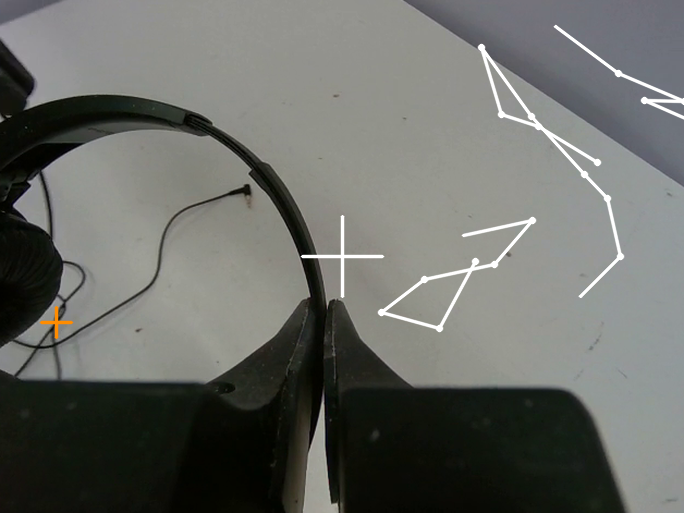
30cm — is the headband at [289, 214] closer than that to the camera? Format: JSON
{"result": true}
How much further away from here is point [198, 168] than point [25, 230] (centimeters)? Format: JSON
{"result_cm": 34}
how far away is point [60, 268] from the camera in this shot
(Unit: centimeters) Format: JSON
{"result_cm": 16}
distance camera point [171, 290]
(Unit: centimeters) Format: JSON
{"result_cm": 41}
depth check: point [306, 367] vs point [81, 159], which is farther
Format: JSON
{"result": "point [81, 159]"}
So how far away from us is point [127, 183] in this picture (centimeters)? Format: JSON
{"result_cm": 47}
